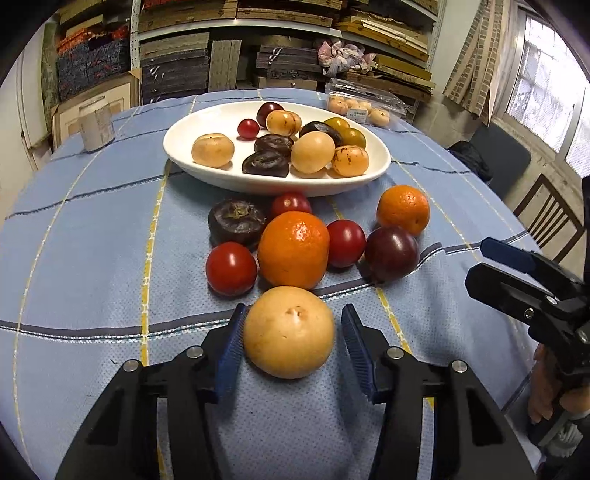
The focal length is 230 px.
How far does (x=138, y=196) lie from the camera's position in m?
0.180

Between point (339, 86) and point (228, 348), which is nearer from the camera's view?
point (228, 348)

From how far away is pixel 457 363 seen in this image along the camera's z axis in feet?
0.203

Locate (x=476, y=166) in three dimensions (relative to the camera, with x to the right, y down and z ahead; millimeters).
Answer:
(983, -462, 879)

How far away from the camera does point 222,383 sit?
69mm

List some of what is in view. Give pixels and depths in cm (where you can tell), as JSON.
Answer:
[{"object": "pale fruit", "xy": [290, 332], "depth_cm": 9.0}, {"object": "cloth", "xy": [92, 229]}]

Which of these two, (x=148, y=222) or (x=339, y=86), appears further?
(x=339, y=86)

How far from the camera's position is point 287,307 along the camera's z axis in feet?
0.318

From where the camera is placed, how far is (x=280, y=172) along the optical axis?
179mm

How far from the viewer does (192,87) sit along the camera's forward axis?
3.054 feet

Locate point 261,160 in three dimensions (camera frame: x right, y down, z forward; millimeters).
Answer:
(-29, -76, 178)

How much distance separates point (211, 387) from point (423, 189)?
12.22 inches

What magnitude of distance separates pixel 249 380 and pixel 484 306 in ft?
0.681

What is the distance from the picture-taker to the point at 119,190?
0.184 metres

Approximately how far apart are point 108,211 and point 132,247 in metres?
0.070

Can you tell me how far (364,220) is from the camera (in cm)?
19.7

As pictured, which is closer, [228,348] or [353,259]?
[228,348]

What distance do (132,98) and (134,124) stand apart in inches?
34.56
